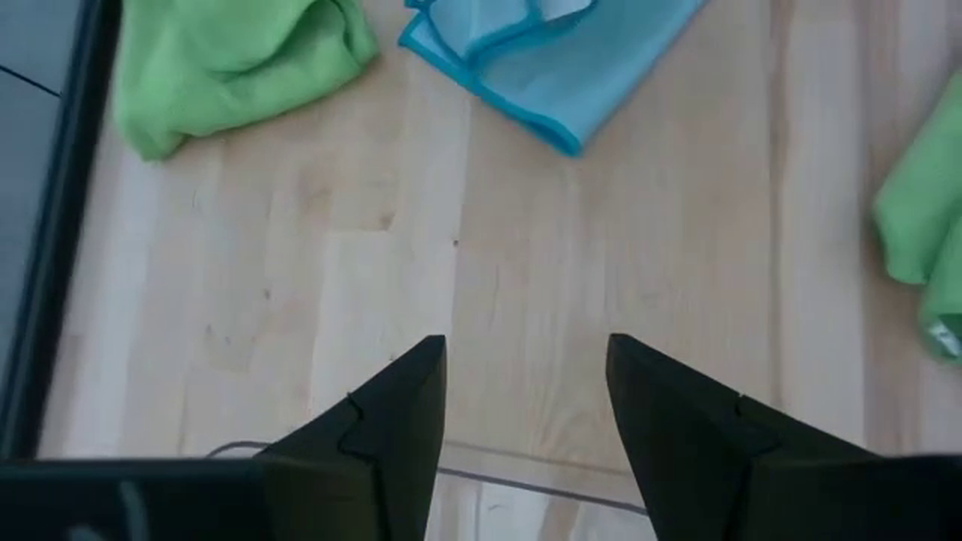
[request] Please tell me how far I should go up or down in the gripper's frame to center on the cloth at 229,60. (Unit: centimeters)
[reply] Up 8.1 cm.
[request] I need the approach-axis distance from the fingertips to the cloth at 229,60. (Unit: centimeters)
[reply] About 26.8 cm.
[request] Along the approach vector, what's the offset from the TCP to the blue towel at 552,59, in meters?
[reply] About 0.255 m.
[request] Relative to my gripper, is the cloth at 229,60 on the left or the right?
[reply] Left.
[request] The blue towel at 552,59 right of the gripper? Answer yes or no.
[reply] Yes.
